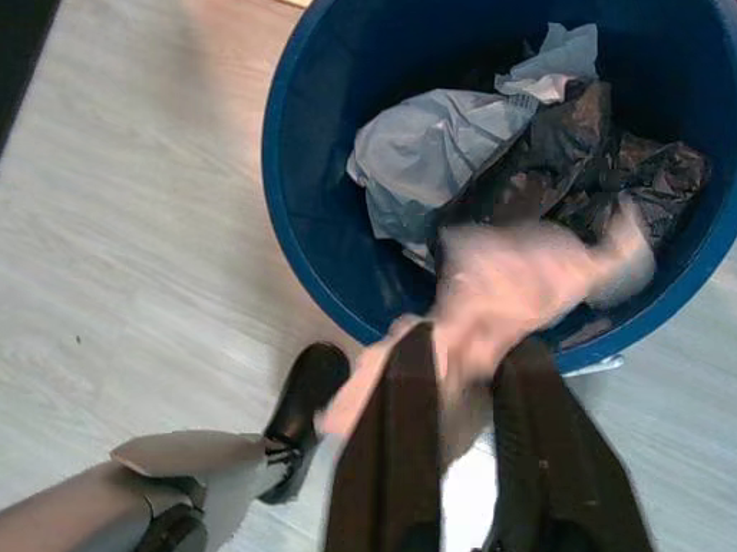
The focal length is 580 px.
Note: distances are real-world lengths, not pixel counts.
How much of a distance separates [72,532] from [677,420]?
1.684ft

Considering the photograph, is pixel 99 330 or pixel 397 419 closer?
pixel 397 419

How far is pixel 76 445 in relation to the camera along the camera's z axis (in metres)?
0.711

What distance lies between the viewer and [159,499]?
0.332 metres

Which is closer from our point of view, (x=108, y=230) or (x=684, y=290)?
(x=684, y=290)

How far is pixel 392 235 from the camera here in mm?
476

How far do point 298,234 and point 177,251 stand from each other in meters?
0.370

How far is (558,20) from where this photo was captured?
1.340 feet

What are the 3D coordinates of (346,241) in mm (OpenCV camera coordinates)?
(-16, -25, 430)

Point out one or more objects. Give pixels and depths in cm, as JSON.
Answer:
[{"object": "blue bin", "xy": [317, 264], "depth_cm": 36.5}]

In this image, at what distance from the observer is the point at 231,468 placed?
0.408 meters

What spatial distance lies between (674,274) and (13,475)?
0.770 metres

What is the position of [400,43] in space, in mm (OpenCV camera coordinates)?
(24, -168, 417)

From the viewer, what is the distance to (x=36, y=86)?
0.744m

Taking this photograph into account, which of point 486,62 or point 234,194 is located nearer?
point 486,62

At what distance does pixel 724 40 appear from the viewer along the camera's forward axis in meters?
0.292

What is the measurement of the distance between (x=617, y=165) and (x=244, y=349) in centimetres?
44.6

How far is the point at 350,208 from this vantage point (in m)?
0.449
